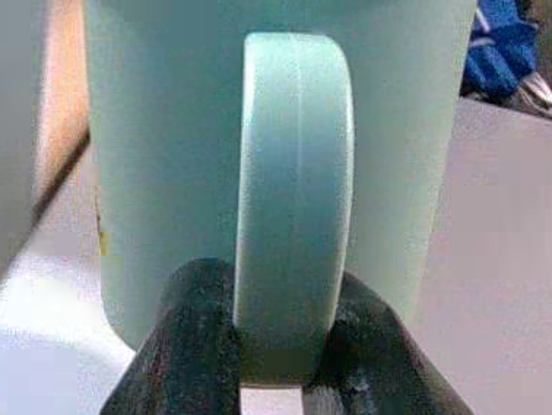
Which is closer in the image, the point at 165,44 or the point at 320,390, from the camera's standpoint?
the point at 320,390

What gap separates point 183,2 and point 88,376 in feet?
0.421

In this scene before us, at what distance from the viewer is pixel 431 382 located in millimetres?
66

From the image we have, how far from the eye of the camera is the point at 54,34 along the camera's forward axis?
0.818ft

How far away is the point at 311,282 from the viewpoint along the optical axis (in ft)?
0.232

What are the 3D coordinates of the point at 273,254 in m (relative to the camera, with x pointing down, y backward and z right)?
(0.006, -0.069, 0.000)

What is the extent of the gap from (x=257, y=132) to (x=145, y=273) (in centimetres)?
5.7

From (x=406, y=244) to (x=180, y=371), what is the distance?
2.82 inches

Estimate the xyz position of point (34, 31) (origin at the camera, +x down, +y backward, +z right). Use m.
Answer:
(-0.072, -0.239, -0.100)

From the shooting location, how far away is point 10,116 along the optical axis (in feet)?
0.837

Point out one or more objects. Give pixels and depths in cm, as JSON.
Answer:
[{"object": "green mug", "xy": [190, 126], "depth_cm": 9.8}]

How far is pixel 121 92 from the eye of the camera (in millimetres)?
107

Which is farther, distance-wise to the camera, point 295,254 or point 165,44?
point 165,44

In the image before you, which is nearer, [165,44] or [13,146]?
[165,44]

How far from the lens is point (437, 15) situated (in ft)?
0.335

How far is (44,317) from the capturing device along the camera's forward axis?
0.648 ft

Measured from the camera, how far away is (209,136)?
3.82 inches

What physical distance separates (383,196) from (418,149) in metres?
0.011
